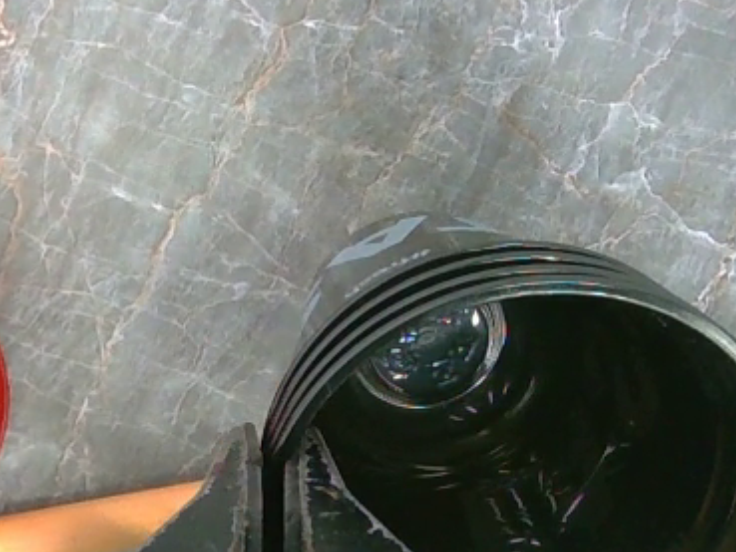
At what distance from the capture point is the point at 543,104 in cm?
28.4

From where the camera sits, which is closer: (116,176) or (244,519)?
(244,519)

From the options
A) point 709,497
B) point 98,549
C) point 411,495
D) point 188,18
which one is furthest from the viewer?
point 188,18

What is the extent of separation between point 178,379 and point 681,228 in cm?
18.4

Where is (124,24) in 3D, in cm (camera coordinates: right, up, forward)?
(-8.7, 8.9, 27.9)

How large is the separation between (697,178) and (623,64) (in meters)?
0.047

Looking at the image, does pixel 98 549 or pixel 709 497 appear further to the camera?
pixel 98 549

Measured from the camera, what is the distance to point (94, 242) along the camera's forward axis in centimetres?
27.5

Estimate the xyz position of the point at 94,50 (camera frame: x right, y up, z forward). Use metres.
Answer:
(-0.098, 0.080, 0.278)

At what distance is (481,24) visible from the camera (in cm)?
28.4

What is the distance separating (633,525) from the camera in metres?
0.167

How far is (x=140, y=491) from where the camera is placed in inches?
10.55

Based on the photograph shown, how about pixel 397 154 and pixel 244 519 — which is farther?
pixel 397 154

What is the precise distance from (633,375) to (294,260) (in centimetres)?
13.6

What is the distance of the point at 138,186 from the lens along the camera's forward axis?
27.7cm

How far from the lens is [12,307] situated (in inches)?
10.75

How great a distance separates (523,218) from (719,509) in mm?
146

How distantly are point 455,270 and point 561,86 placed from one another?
171 mm

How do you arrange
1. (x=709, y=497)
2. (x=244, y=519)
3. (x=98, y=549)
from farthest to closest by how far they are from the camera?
(x=98, y=549), (x=709, y=497), (x=244, y=519)

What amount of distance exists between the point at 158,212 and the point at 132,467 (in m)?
0.093

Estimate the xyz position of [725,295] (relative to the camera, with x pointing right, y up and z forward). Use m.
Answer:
(0.123, -0.008, 0.284)

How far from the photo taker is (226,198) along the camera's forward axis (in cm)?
27.8

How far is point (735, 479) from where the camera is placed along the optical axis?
0.488 ft
